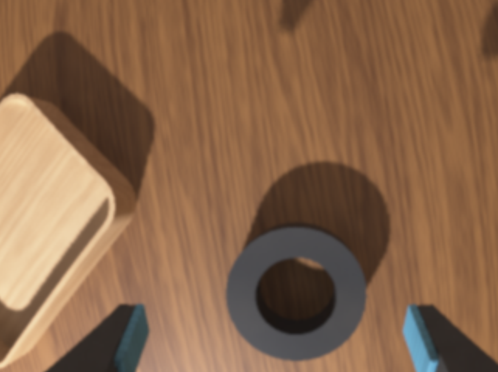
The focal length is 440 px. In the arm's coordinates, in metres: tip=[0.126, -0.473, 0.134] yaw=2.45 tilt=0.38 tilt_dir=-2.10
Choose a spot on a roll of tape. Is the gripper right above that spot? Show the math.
Roll of tape: pixel (278, 327)
Going straight down, the gripper lands at: (287, 268)
Offset right in the image ≈ -0.004 m
Offset up in the image ≈ -0.022 m
Image right, in the arm's axes = (cos(yaw), sin(yaw)) = (cos(2.45), sin(2.45)) = (-0.770, 0.638)
Image up, in the arm's axes = (-sin(yaw), cos(yaw)) = (-0.638, -0.770)
Move = offset right × image right + offset up × image up = -0.004 × (-0.770, 0.638) + (-0.022) × (-0.638, -0.770) = (0.017, 0.014) m
Goal = tip + move = (0.126, -0.473) + (0.017, 0.014) = (0.143, -0.459) m
Distance to move = √(0.017² + 0.014²) = 0.022 m
Lined up (within 0.02 m)? 0.022 ≥ 0.02, so no
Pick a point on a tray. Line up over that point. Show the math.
Tray: pixel (20, 228)
Going straight down, the gripper lands at: (287, 268)
Offset right in the image ≈ -0.132 m
Offset up in the image ≈ 0.014 m
Image right, in the arm's axes = (cos(yaw), sin(yaw)) = (cos(2.45), sin(2.45)) = (-0.770, 0.638)
Image up, in the arm's axes = (-sin(yaw), cos(yaw)) = (-0.638, -0.770)
Move = offset right × image right + offset up × image up = -0.132 × (-0.770, 0.638) + 0.014 × (-0.638, -0.770) = (0.093, -0.095) m
Goal = tip + move = (0.126, -0.473) + (0.093, -0.095) = (0.219, -0.568) m
Distance to move = √(0.093² + (-0.095)²) = 0.133 m
Lined up to begin with (within 0.02 m)? 0.133 ≥ 0.02, so no
